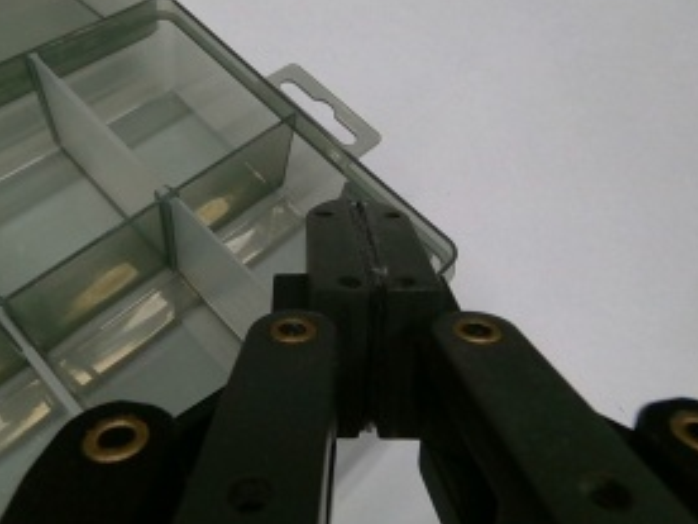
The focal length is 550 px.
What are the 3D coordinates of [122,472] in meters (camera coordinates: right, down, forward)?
(-0.023, 0.022, 0.056)

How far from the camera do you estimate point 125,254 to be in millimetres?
146

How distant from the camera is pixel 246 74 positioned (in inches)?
6.68

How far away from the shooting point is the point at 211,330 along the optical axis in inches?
6.60

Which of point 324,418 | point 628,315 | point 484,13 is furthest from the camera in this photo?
point 484,13

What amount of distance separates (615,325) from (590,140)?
0.294ft

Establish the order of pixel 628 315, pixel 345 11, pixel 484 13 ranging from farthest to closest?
pixel 484 13 → pixel 345 11 → pixel 628 315

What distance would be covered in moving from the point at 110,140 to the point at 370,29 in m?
0.151

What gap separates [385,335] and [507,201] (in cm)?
15.3

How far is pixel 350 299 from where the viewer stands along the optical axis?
8.3 cm

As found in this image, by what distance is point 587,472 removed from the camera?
0.054 meters

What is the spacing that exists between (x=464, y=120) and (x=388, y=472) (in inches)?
5.84

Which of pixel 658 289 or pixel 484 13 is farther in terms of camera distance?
pixel 484 13

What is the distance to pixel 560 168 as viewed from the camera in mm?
236

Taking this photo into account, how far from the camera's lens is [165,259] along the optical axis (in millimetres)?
168

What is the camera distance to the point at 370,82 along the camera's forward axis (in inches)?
9.29

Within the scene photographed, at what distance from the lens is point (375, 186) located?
16.0 centimetres

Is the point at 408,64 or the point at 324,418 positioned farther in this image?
the point at 408,64

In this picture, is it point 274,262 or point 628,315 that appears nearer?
point 274,262

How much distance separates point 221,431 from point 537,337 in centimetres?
15.7

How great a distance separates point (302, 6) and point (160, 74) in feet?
0.277

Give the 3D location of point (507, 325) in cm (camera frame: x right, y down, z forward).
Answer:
(2.2, 0.9, 7.9)

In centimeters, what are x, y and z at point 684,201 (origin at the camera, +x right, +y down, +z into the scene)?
(14.4, -2.6, 24.2)
